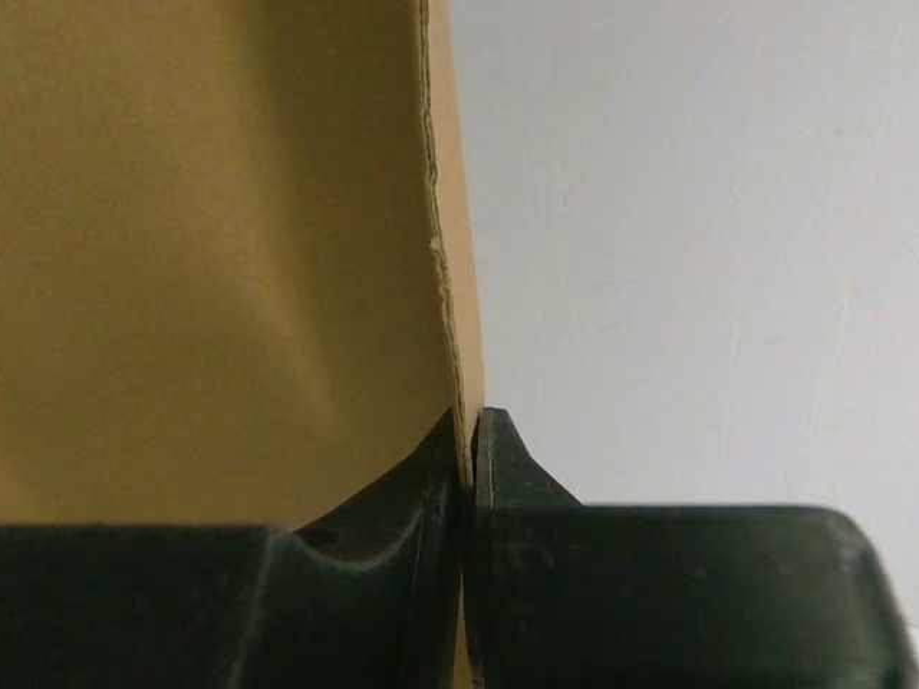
**The gripper tips — how far from the cardboard at column 181, row 315?
A) 10.1 cm
B) 21.2 cm
C) 4.8 cm**
A

